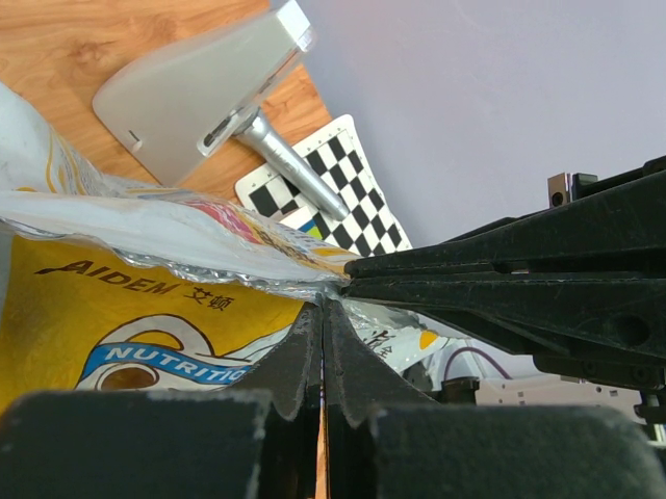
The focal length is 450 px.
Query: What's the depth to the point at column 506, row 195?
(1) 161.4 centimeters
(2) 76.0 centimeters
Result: 2
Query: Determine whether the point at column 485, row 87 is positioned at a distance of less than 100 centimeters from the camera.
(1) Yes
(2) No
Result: 1
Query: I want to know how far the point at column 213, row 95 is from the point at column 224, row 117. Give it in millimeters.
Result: 22 millimeters
